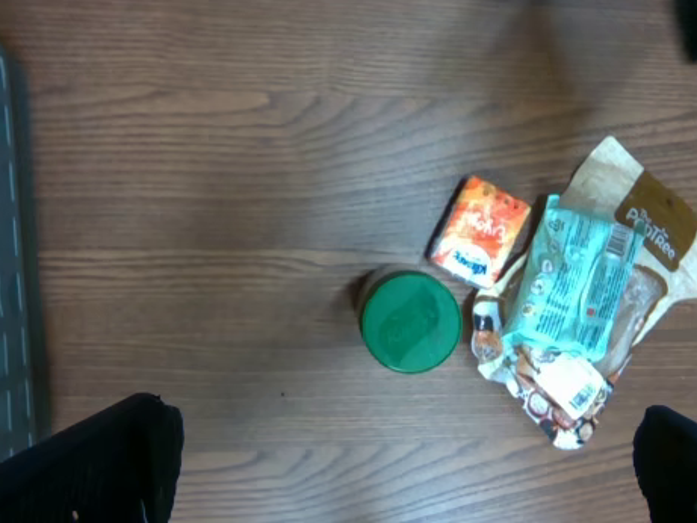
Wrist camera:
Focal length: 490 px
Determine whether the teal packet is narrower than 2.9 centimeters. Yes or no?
No
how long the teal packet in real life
10.7 centimeters
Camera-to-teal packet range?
37.3 centimeters
